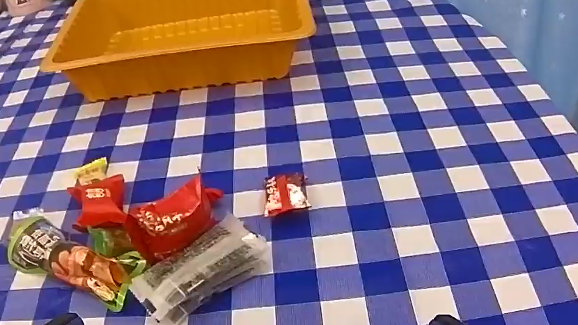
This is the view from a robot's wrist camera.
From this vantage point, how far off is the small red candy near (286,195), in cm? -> Approximately 37.6 cm.
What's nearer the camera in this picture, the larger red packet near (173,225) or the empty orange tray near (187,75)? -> The closer one is the larger red packet.
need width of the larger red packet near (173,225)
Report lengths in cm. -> Roughly 3.7 cm.
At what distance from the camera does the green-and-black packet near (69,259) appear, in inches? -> Close to 13.4 in.
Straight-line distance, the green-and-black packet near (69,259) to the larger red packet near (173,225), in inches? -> The distance is about 3.1 in.
